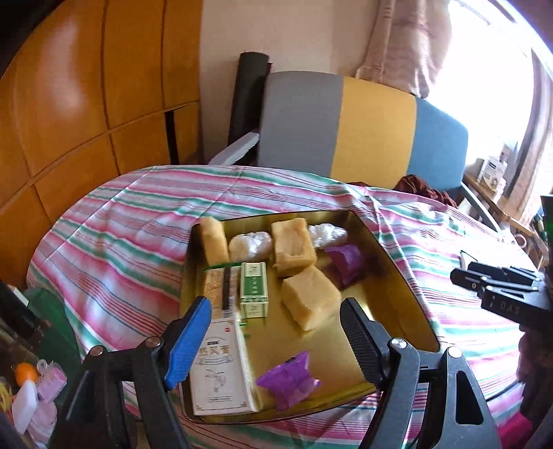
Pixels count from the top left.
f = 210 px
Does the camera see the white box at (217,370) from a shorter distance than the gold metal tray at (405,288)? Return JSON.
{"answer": true}
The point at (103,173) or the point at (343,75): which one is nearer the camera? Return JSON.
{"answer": "point at (103,173)"}
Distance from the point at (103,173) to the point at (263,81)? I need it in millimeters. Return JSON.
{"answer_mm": 902}
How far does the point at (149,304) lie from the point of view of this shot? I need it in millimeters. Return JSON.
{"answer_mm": 257}
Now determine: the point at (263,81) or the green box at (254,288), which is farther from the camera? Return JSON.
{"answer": "point at (263,81)"}
